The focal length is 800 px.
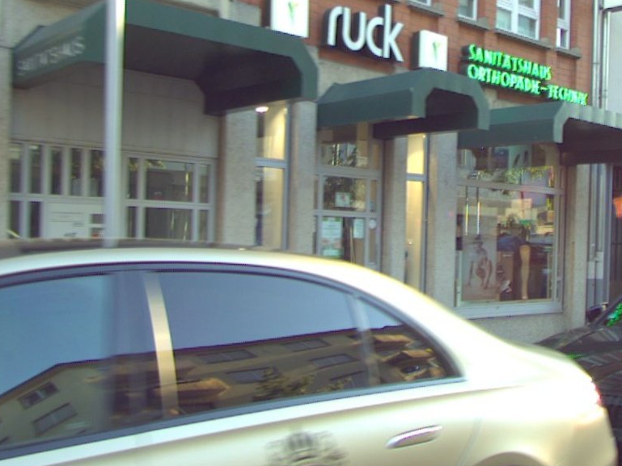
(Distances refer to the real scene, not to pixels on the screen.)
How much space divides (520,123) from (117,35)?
5.47m

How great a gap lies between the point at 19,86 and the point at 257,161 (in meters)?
2.27

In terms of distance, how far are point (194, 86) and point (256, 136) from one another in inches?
29.3

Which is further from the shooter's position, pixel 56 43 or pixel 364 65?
pixel 364 65

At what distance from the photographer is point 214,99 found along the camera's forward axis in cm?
729

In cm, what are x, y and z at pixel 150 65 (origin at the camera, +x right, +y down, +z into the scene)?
(-140, -140, 699)

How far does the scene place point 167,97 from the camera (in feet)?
23.5

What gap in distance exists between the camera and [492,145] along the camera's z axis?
1032cm

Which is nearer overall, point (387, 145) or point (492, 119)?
point (492, 119)

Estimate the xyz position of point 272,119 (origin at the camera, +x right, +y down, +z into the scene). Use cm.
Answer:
(-41, -114, 840)

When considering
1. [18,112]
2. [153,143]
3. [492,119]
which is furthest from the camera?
[492,119]

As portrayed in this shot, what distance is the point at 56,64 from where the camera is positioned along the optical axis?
641 centimetres

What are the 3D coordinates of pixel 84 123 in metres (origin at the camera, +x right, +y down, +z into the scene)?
(-1.88, -0.88, 6.64)

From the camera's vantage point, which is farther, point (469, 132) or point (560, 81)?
point (560, 81)

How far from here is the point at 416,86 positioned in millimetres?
7197

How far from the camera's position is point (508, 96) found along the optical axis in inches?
406

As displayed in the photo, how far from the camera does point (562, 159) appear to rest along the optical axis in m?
11.4

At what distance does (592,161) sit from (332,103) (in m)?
5.16

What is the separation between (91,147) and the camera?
22.1 feet

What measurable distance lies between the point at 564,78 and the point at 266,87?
6.02 metres

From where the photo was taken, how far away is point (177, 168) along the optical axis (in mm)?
8240

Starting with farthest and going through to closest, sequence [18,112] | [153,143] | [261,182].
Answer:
[261,182] → [153,143] → [18,112]

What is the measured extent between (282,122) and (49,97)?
259 cm
